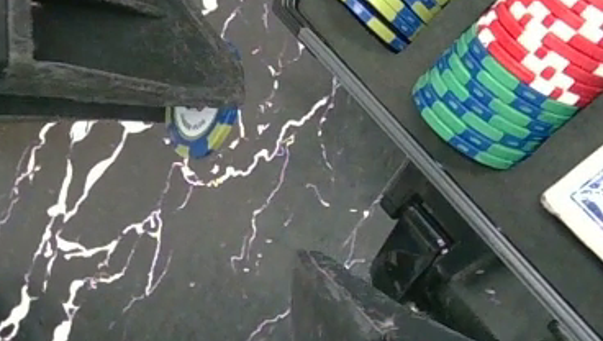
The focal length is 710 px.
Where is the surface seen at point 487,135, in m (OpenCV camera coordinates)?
(0.051, -0.010, 0.216)

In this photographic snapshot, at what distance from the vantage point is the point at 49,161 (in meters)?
0.376

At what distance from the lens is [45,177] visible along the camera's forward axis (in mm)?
376

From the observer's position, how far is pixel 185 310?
0.326 meters

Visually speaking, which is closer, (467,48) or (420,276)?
(467,48)

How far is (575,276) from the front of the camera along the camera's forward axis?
21.0cm

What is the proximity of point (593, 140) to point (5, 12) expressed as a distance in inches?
6.30

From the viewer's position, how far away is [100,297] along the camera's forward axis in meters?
0.349

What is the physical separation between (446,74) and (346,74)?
38mm

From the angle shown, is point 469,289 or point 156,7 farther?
point 469,289

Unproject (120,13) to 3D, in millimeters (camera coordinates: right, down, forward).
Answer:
(-47, -41, 180)

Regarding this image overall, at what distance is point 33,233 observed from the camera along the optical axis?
374 mm

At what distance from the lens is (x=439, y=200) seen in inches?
9.10

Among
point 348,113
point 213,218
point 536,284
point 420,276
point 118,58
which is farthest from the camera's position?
point 213,218

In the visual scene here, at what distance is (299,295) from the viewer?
14.3 centimetres

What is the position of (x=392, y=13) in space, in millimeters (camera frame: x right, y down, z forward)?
(27, -49, 233)

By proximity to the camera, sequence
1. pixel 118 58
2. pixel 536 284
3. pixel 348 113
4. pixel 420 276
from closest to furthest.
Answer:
pixel 118 58, pixel 536 284, pixel 420 276, pixel 348 113

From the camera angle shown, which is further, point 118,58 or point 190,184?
point 190,184

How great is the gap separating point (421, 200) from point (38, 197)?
22.9cm

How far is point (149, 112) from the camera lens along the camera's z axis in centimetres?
23.7

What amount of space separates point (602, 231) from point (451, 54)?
6.4 centimetres

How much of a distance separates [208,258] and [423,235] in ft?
0.388

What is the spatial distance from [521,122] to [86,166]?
0.229 meters
